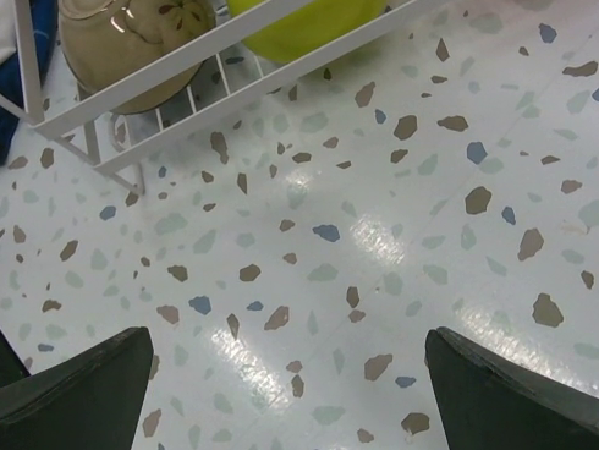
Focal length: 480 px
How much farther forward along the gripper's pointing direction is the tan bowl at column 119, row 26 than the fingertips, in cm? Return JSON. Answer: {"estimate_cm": 22.8}
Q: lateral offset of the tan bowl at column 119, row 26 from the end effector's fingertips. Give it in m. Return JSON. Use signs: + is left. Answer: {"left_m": 0.105}
